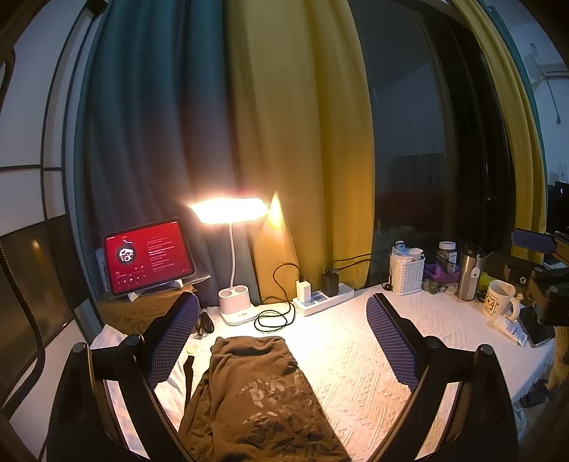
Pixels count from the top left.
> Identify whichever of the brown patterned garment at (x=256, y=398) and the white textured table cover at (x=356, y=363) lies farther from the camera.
the white textured table cover
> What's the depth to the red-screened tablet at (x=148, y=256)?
around 491 mm
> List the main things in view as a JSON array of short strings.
["tablet with a red screen", "desk lamp", "curtains", "power strip", "white basket", "flask", "mug", "brown patterned cloth", "cardboard box", "black cable", "window"]
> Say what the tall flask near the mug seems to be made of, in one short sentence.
It seems to be made of metal, probably stainless steel.
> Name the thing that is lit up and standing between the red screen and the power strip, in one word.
Lamp
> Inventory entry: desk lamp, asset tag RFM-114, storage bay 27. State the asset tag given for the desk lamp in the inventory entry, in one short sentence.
The desk lamp's asset tag is RFM-114.
